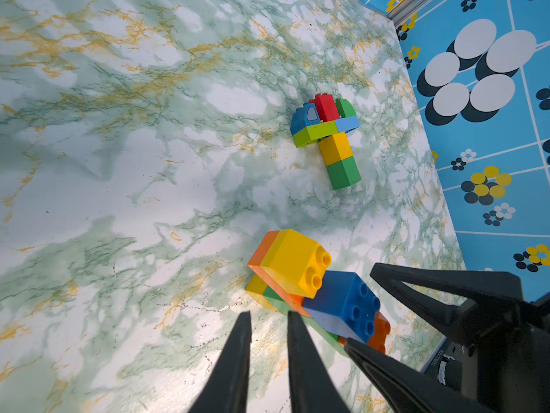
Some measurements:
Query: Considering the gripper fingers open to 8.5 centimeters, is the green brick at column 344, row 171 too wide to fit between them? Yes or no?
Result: No
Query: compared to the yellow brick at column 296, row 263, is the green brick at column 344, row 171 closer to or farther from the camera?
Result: Farther
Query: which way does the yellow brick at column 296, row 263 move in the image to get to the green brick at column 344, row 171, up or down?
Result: Up
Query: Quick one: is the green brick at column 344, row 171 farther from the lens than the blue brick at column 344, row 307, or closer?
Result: Farther
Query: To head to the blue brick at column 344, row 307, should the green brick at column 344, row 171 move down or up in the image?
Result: Down
